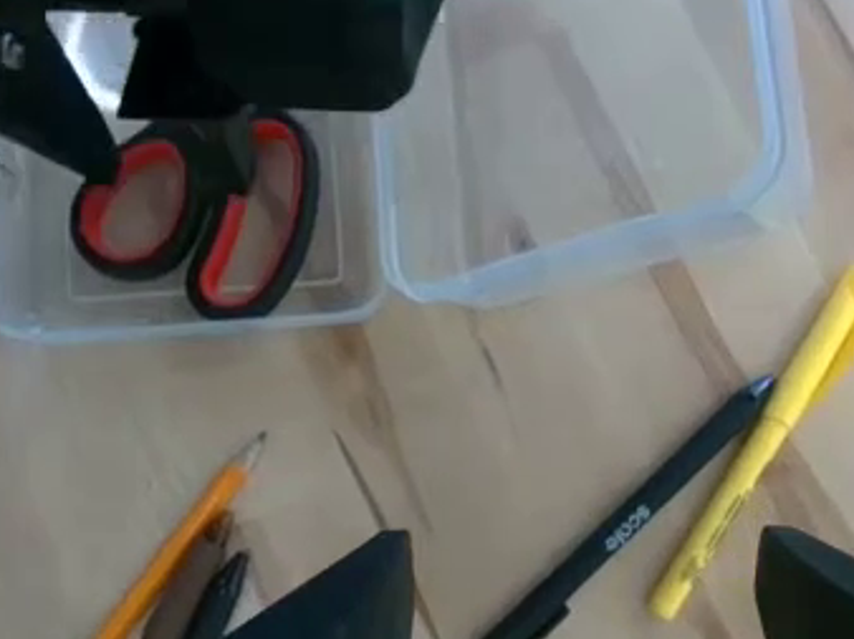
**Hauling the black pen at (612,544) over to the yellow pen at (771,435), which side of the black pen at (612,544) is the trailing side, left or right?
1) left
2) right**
1)

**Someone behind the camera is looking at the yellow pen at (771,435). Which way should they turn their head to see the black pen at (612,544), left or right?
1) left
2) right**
1)

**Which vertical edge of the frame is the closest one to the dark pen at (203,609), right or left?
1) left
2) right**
1)

